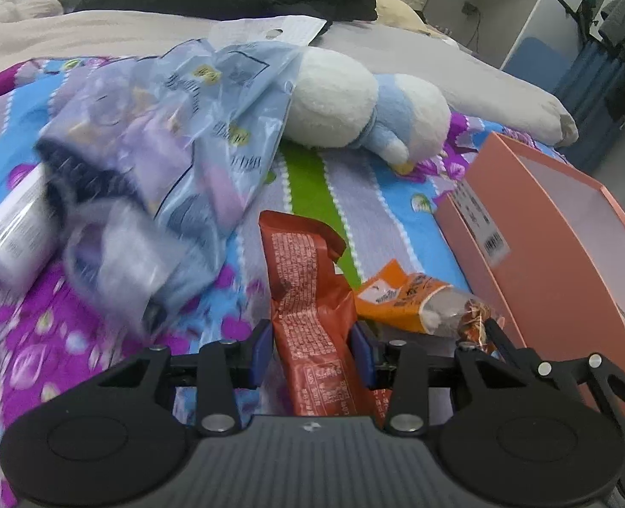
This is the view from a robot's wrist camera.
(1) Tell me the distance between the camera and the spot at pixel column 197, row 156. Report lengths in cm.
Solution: Roughly 20.8 centimeters.
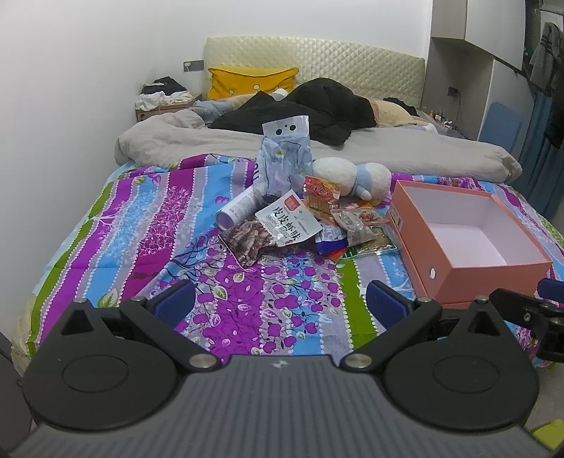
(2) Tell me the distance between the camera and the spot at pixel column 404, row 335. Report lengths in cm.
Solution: Roughly 7.0 centimeters.
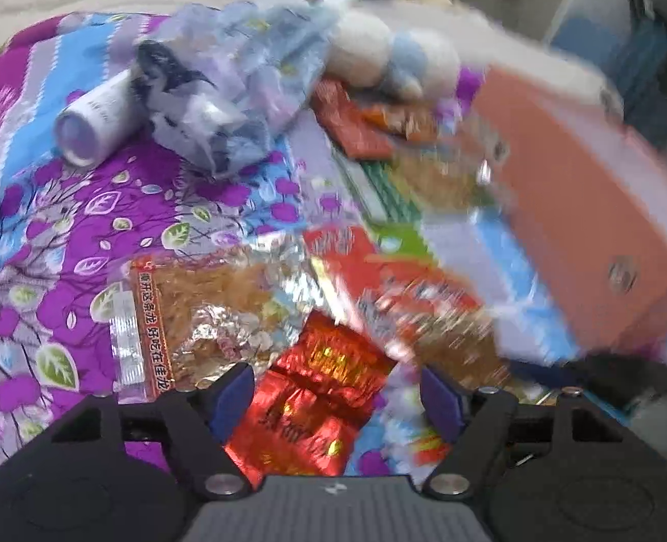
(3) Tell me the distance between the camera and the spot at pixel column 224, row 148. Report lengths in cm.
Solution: Roughly 23.4 centimeters.
